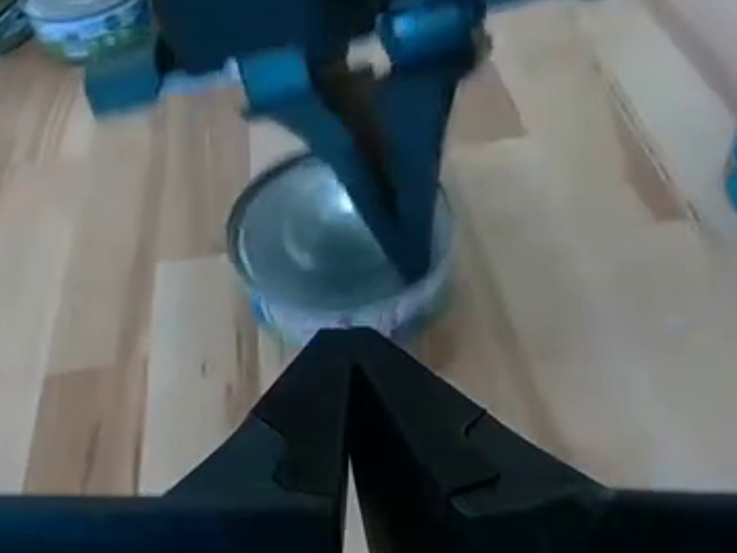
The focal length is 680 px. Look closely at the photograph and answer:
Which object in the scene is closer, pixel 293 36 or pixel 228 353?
pixel 293 36

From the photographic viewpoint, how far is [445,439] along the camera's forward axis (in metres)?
0.070

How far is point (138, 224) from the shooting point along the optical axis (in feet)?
1.007

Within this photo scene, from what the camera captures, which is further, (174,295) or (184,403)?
(174,295)

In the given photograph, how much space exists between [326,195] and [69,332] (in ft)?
0.397

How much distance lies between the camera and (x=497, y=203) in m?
0.296

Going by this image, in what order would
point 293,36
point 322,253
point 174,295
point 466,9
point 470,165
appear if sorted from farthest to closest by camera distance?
point 470,165
point 174,295
point 322,253
point 466,9
point 293,36

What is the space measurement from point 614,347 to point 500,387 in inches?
1.71

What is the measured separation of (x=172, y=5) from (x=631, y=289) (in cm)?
19.6

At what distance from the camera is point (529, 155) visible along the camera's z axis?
0.313 meters

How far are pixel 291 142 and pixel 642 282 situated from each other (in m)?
0.169

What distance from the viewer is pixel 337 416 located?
0.244 feet

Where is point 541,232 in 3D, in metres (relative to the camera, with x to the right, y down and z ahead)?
(0.069, -0.018, 0.285)

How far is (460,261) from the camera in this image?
0.913 ft

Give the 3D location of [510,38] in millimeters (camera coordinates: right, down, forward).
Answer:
(76, -129, 371)

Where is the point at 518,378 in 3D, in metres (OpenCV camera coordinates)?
(0.051, 0.035, 0.245)

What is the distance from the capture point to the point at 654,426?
0.231 metres

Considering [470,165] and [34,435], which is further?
[470,165]

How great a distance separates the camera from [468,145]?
320 mm

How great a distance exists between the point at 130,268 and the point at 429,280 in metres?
0.133

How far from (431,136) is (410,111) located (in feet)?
0.037

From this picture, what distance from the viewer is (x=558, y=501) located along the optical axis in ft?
0.144

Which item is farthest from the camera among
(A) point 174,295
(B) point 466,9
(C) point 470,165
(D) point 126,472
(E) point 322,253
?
(C) point 470,165
